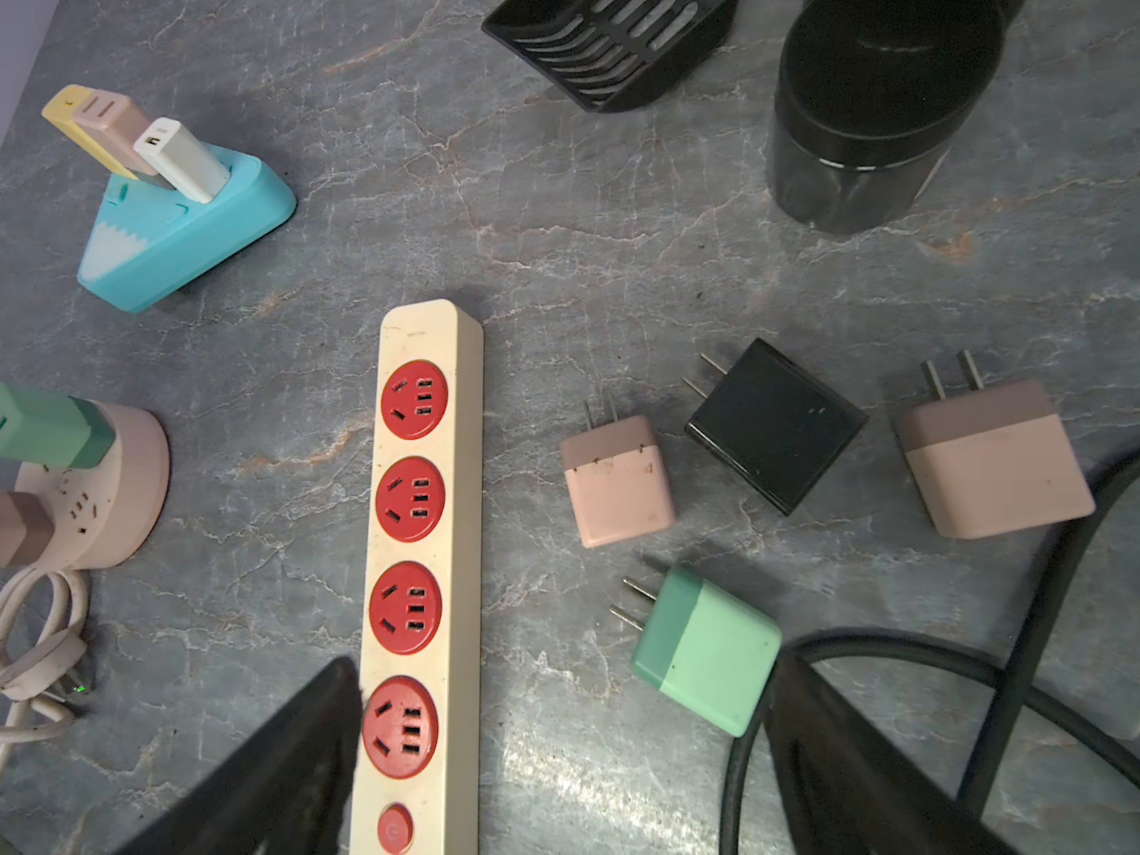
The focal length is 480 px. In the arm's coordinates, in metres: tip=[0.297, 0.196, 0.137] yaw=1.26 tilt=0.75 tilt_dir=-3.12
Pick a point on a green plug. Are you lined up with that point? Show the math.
Green plug: pixel (707, 648)
Where the gripper would land if lowered vertically: (644, 610)
Error right in the picture ≈ 0.026 m
Error up in the picture ≈ -0.009 m
Picture right, in the arm's axes = (cos(yaw), sin(yaw)) = (cos(1.26), sin(1.26)) = (0.306, 0.952)
Picture up, in the arm's axes = (-sin(yaw), cos(yaw)) = (-0.952, 0.306)
Move = error right × picture right + error up × picture up = 0.026 × (0.306, 0.952) + (-0.009) × (-0.952, 0.306) = (0.017, 0.022) m
Target = tip + move = (0.297, 0.196) + (0.017, 0.022) = (0.314, 0.218) m
Distance to move = √(0.017² + 0.022²) = 0.028 m
Lined up (within 0.02 m)? 0.028 ≥ 0.02, so no
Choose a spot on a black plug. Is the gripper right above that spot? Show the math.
Black plug: pixel (774, 422)
Where the gripper would land if lowered vertically: (644, 610)
Error right in the picture ≈ 0.056 m
Error up in the picture ≈ 0.070 m
Picture right, in the arm's axes = (cos(yaw), sin(yaw)) = (cos(1.26), sin(1.26)) = (0.306, 0.952)
Picture up, in the arm's axes = (-sin(yaw), cos(yaw)) = (-0.952, 0.306)
Move = error right × picture right + error up × picture up = 0.056 × (0.306, 0.952) + 0.070 × (-0.952, 0.306) = (-0.050, 0.075) m
Target = tip + move = (0.297, 0.196) + (-0.050, 0.075) = (0.247, 0.271) m
Distance to move = √((-0.050)² + 0.075²) = 0.090 m
Lined up (within 0.02 m)? 0.090 ≥ 0.02, so no
